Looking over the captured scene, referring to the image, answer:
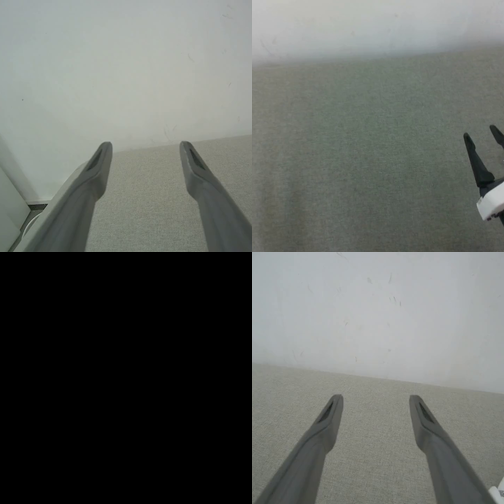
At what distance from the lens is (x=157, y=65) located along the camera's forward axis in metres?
0.533

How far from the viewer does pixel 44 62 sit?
0.611m

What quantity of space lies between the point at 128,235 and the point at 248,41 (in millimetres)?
572

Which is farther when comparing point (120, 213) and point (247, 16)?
point (247, 16)

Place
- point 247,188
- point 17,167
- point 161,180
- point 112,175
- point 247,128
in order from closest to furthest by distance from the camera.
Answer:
point 247,188 < point 161,180 < point 112,175 < point 247,128 < point 17,167

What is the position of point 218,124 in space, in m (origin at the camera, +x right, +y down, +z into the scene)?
(0.330, -0.007, 0.573)

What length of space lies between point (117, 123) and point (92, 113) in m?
0.098

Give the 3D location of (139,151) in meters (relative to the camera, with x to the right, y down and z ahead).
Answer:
(0.038, 0.072, 0.469)

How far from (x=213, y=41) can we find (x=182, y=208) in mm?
465

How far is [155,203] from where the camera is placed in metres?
0.284

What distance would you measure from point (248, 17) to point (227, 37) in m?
0.070

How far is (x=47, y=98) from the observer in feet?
2.173

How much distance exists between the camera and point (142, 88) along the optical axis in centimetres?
57.4

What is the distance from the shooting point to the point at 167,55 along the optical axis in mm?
514

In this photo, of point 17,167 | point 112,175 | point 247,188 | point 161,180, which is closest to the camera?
point 247,188

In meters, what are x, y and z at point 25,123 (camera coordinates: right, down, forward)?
(-0.387, -0.010, 0.725)

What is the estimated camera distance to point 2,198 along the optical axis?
0.780 metres

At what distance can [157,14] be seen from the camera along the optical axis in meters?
0.477

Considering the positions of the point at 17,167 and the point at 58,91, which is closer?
the point at 58,91

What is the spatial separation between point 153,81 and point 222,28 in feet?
0.814

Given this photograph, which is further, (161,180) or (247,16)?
(247,16)

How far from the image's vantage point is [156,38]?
1.648 feet

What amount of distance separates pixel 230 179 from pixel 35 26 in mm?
679
